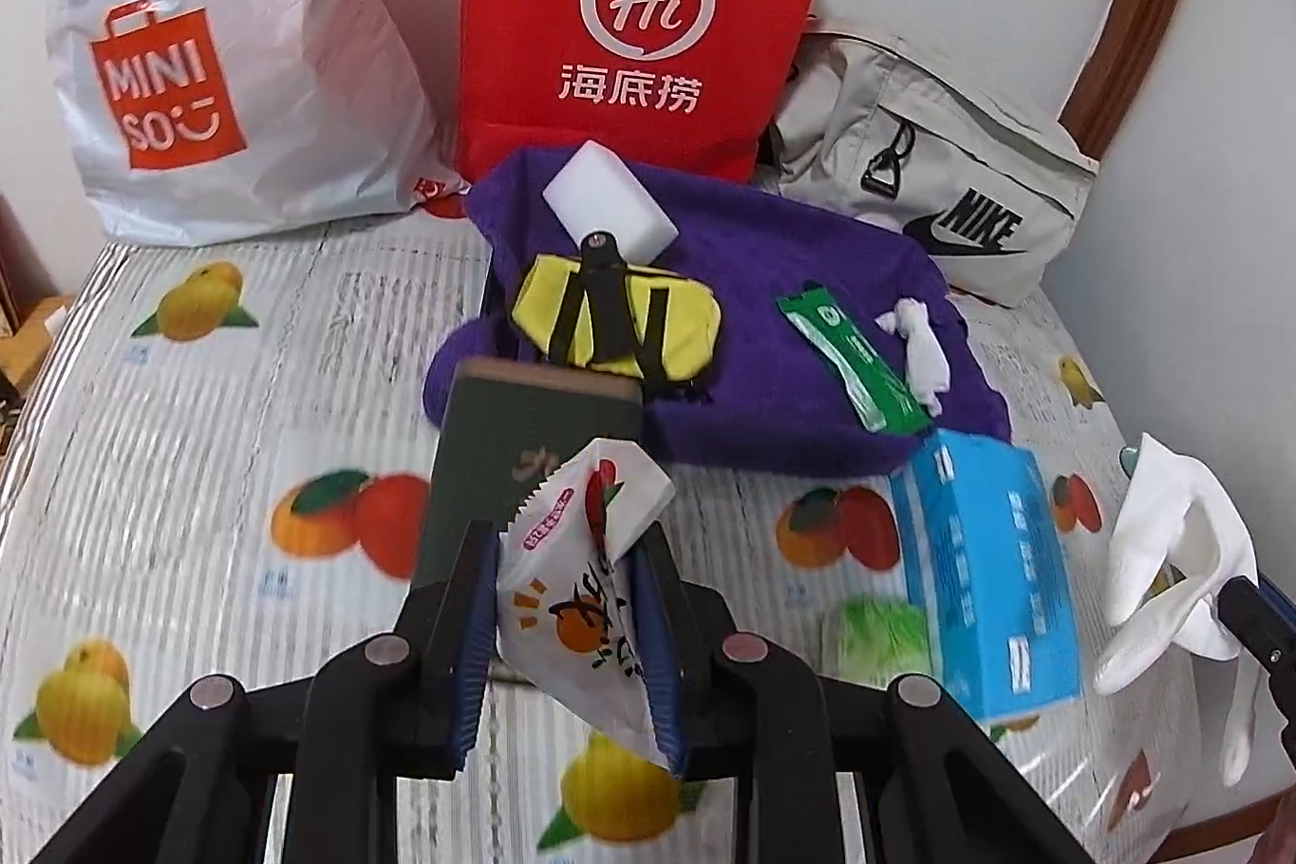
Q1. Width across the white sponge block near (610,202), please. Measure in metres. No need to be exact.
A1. Roughly 0.06 metres

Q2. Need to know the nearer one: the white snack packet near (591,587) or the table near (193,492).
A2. The white snack packet

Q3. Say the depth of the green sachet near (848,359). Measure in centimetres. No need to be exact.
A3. Roughly 35 centimetres

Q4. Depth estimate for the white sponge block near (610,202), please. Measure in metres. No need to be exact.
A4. Roughly 0.34 metres

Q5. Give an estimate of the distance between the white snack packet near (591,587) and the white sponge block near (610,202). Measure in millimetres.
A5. Roughly 275 millimetres

